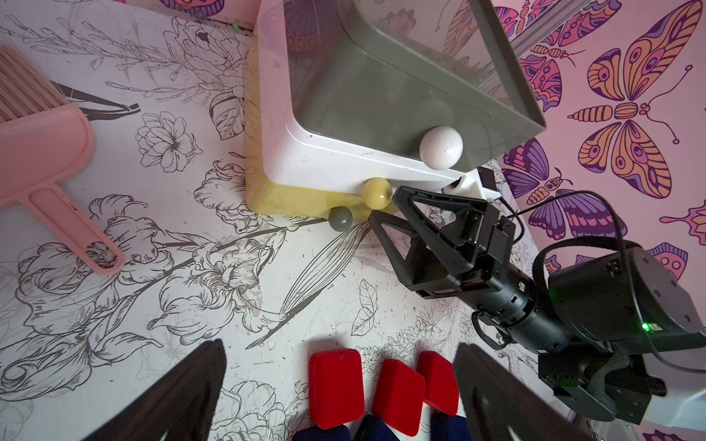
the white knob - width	2.9 cm
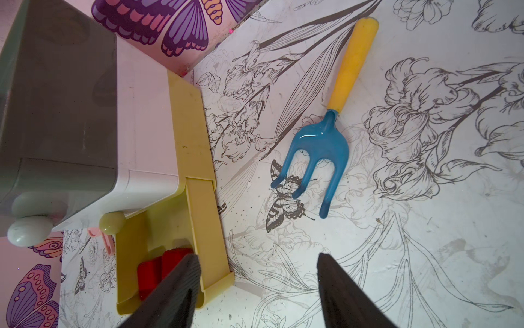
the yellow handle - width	2.2 cm
